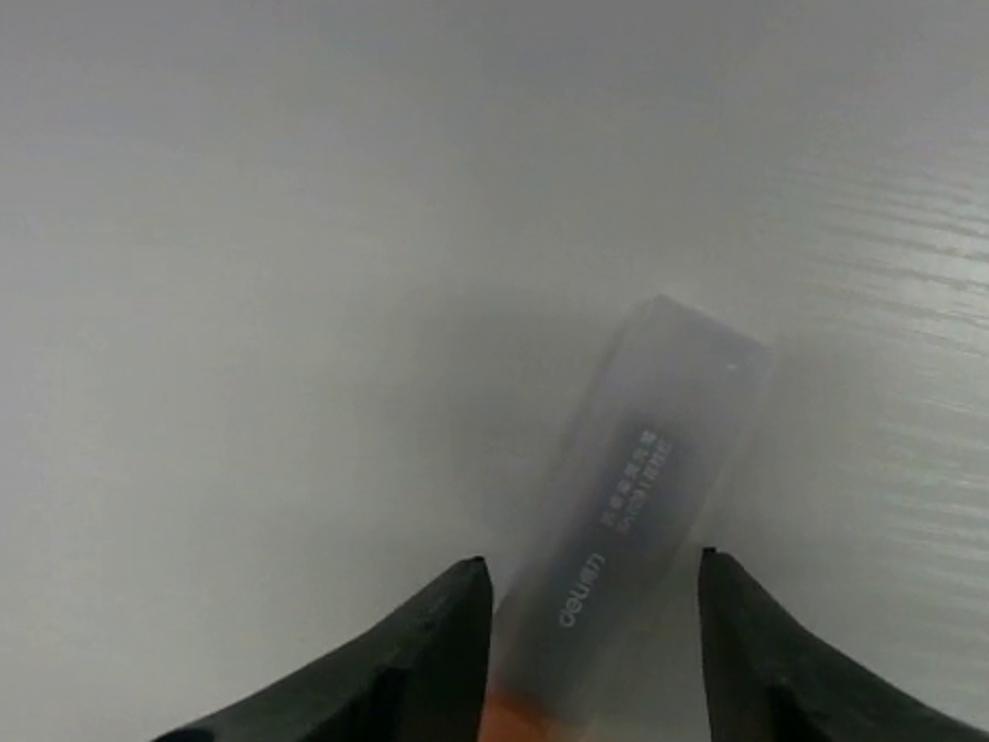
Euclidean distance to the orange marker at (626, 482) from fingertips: 1.7 centimeters.
